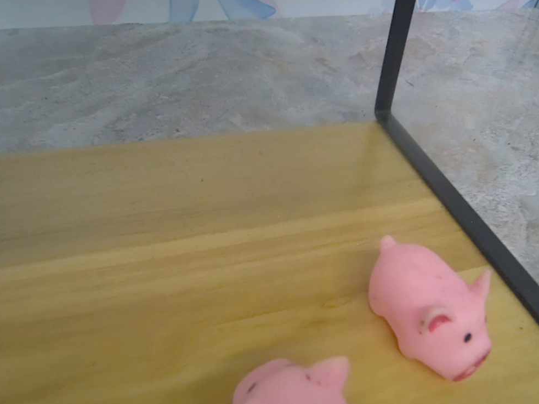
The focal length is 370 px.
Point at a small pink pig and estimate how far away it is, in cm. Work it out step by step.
Position in the image: (431, 308)
Edges: (411, 358), (447, 265)
Apparent size = sqrt((447 - 411)^2 + (358 - 265)^2) = 100 px
Actual size: about 3.3 cm
Depth = focal length * actual size / apparent size = 370 * 3.3 / 100 = 12.2 cm
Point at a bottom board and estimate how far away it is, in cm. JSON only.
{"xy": [44, 303], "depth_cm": 13.6}
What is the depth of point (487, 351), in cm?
12.1
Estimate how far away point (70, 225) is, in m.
0.16
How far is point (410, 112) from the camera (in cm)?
28.2
